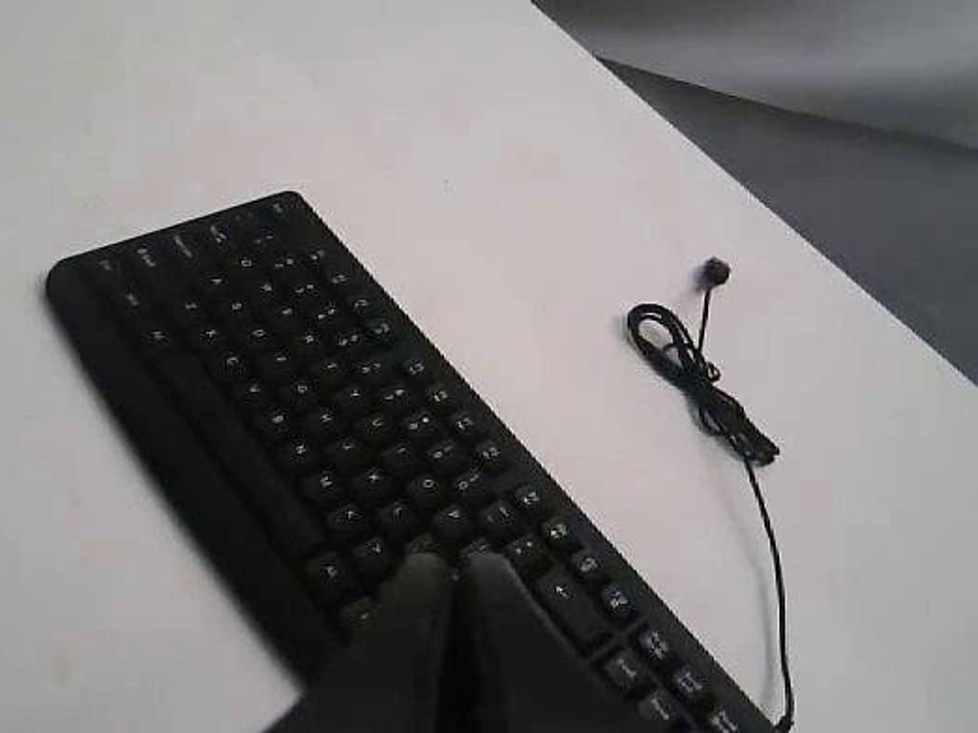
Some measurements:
Does the keyboard located at [313, 439] appear on the left or right relative to the tool tip?
a) right b) left
Answer:
b
If we only count the gripper's forward direction, how far is the keyboard located at [313, 439] from the fingertips?
a) 102 mm b) 277 mm c) 62 mm d) 168 mm
Answer:
b
